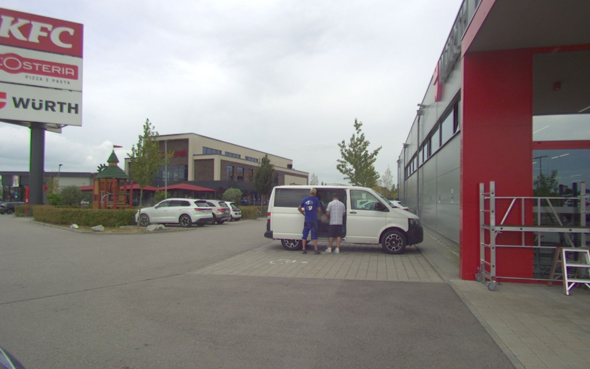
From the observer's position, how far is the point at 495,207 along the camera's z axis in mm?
5599

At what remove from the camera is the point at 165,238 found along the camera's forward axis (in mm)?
15102

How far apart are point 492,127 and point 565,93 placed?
14.0ft

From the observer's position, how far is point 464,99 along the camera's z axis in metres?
6.55

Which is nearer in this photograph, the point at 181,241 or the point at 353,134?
the point at 181,241

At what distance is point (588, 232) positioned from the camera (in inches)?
217

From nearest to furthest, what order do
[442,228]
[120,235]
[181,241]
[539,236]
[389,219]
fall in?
[539,236]
[389,219]
[442,228]
[181,241]
[120,235]

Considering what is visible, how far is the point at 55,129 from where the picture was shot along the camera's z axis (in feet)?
132

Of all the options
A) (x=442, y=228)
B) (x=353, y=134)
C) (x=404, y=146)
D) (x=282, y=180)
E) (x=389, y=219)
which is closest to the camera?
(x=389, y=219)

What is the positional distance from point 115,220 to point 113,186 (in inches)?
296

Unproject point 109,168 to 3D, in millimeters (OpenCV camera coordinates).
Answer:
(-13438, -1126, 25547)

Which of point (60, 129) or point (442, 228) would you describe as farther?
point (60, 129)

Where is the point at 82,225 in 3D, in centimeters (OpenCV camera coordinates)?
(-1313, 248, 2168)

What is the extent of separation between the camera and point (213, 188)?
118ft

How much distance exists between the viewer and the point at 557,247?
6.10 m

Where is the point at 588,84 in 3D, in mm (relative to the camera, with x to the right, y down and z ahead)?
(6716, -2210, 8195)

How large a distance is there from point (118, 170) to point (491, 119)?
25657 mm

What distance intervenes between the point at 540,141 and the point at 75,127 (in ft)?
135

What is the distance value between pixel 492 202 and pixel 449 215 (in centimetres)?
535

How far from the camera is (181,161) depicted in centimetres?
4335

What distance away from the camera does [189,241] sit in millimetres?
13645

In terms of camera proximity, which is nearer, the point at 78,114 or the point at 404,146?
the point at 404,146

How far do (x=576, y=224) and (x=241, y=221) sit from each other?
2537 centimetres
